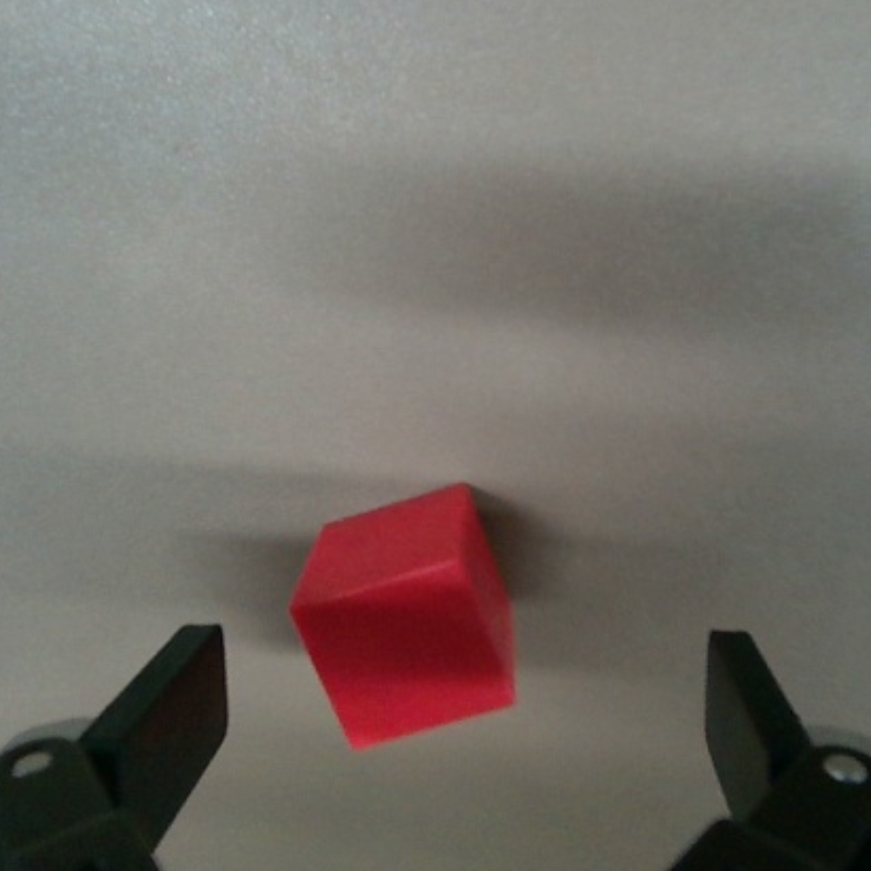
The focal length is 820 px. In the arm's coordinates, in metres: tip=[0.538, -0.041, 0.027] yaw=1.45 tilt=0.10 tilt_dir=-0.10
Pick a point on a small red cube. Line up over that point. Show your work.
Small red cube: at (403, 619)
Spot straight below the gripper: (467, 681)
Offset right in the picture ≈ -0.011 m
Offset up in the picture ≈ 0.017 m
Picture right, in the arm's axes = (cos(yaw), sin(yaw)) = (cos(1.45), sin(1.45)) = (0.121, 0.993)
Picture up, in the arm's axes = (-sin(yaw), cos(yaw)) = (-0.993, 0.121)
Move = offset right × picture right + offset up × picture up = -0.011 × (0.121, 0.993) + 0.017 × (-0.993, 0.121) = (-0.018, -0.009) m
Goal = tip + move = (0.538, -0.041) + (-0.018, -0.009) = (0.520, -0.050) m
Distance to move = √((-0.018)² + (-0.009)²) = 0.02012 m
Lined up to begin with (within 0.02 m)? 0.02012 ≥ 0.02, so no
